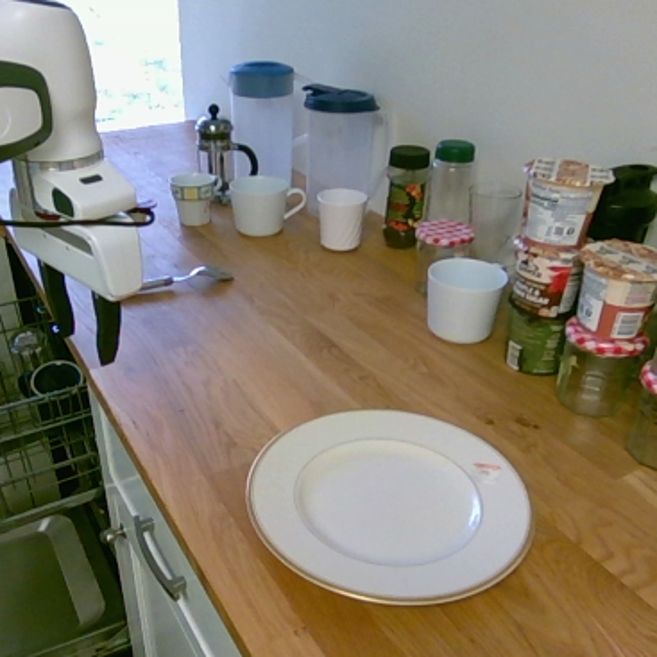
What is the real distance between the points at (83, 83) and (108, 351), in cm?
26.7
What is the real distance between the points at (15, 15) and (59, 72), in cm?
5.2
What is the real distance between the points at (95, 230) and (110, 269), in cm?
3.8
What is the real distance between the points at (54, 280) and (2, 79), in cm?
25.5
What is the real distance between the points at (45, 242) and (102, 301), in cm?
9.7
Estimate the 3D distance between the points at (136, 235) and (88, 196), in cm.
5.6
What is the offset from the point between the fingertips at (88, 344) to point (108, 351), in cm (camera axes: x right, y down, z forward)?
3.2, 1.0, -4.0
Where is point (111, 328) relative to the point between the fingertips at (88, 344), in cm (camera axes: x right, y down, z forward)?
4.0, -1.4, -5.5
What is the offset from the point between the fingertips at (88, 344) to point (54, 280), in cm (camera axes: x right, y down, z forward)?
-3.3, -7.0, -1.8
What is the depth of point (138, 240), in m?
0.654
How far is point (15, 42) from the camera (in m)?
0.562
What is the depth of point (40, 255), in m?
0.739
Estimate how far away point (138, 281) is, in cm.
66.8
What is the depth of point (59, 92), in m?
0.598
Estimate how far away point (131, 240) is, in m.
0.649
